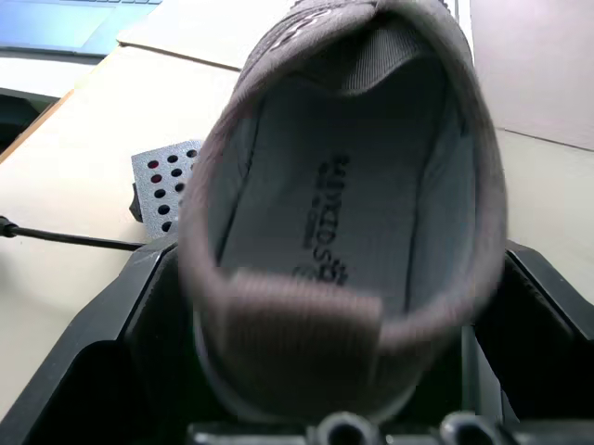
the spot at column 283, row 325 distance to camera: 5cm
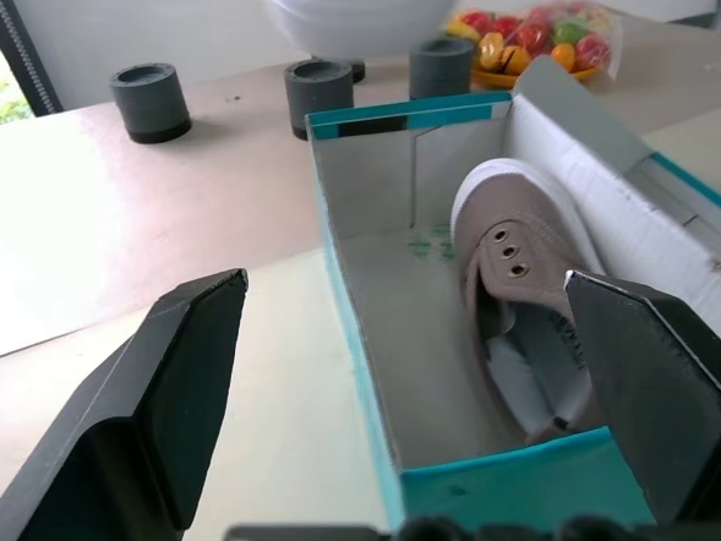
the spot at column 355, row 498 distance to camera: 20cm
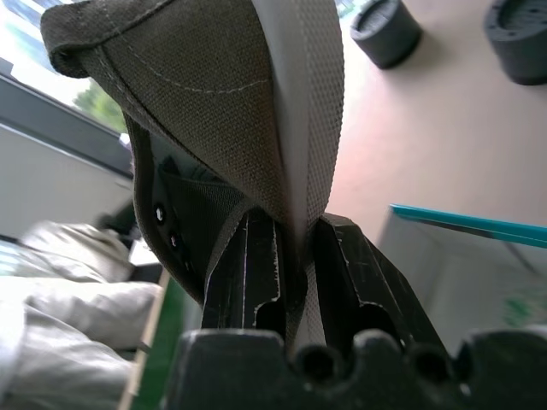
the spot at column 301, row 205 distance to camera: 7cm
